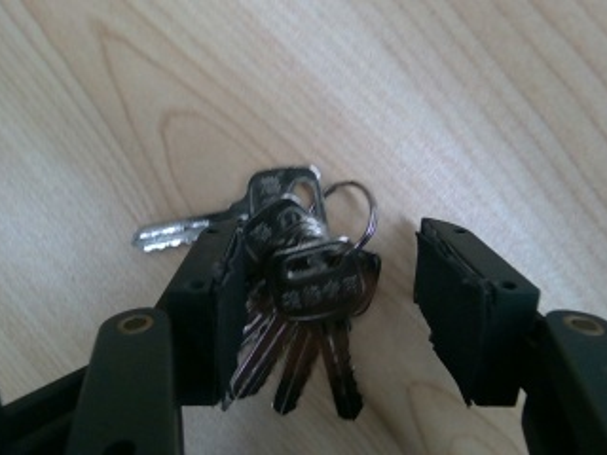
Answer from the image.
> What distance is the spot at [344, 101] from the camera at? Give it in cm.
About 11.1 cm from the camera.
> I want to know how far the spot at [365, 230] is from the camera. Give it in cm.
Roughly 11.3 cm from the viewpoint.
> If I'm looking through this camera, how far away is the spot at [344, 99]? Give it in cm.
That's 11.1 cm.
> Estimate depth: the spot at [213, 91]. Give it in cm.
It's roughly 11.1 cm from the lens.
